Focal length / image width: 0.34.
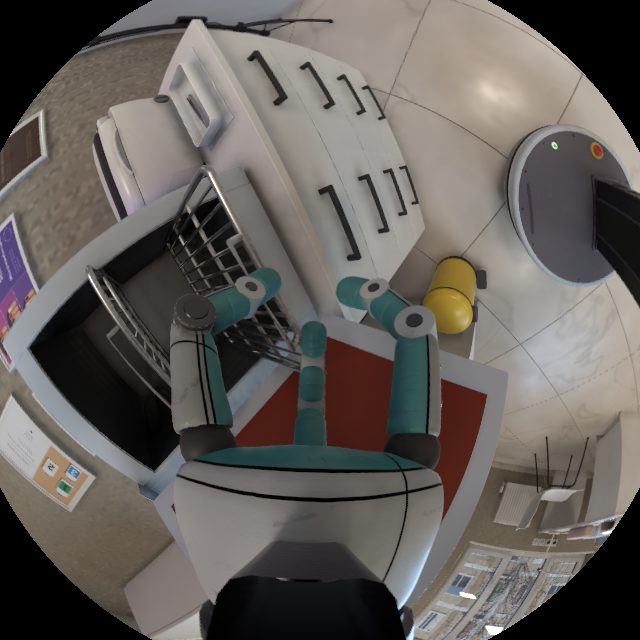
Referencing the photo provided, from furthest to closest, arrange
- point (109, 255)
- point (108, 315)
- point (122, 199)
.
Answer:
point (108, 315) > point (122, 199) > point (109, 255)

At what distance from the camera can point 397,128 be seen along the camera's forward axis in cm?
59.4

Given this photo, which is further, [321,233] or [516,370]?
[516,370]

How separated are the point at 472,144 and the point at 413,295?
82.8 centimetres

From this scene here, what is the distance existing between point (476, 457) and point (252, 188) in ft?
1.51

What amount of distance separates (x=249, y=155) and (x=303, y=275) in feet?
0.74

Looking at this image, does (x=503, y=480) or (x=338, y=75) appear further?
(x=503, y=480)

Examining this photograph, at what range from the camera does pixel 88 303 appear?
0.21 m

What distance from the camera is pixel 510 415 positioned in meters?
1.11

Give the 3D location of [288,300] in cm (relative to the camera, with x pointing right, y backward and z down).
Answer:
(-5.2, -35.4, -3.2)

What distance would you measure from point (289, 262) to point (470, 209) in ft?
2.64

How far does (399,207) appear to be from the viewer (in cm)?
58.9

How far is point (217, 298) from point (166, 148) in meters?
0.42

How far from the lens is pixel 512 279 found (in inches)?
27.23

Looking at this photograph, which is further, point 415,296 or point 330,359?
point 415,296

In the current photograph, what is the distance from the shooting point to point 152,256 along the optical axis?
33.5 cm

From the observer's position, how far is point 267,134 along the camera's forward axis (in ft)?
0.75

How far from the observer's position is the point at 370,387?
25.6 cm

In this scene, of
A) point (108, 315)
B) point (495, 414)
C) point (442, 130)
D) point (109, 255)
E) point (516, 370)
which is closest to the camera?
point (109, 255)

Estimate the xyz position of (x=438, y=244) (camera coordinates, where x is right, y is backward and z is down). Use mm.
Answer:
(539, -848, -343)

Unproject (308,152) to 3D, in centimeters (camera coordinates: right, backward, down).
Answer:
(-2.1, -31.5, -30.6)

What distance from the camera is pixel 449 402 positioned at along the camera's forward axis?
0.21 m

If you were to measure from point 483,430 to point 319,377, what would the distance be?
21.4 cm
